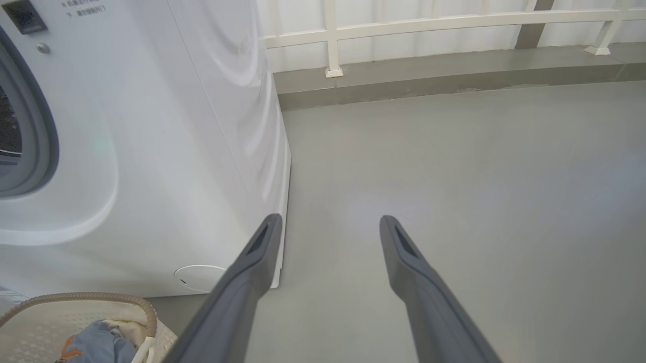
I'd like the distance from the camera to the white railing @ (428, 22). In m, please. 0.873 meters
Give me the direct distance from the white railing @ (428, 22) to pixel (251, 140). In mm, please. 872 millimeters
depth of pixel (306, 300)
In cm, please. 43.6 centimeters
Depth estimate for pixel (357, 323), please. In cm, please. 40.0 centimeters
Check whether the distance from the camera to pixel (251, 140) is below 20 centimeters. Nope
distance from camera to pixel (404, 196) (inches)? 23.2 inches
